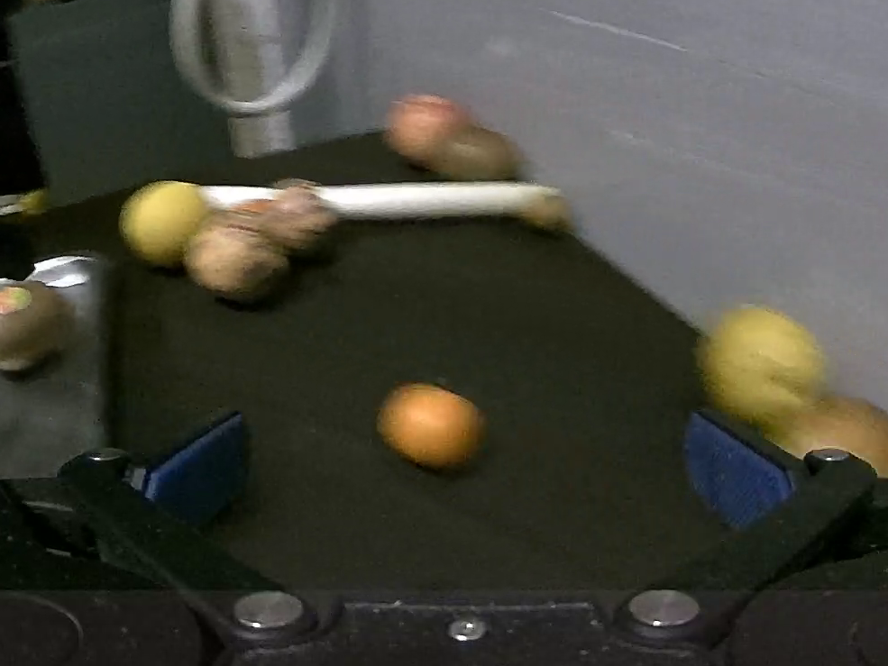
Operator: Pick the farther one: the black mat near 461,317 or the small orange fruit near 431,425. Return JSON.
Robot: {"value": "black mat"}
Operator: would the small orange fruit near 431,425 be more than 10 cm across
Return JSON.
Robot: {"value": false}
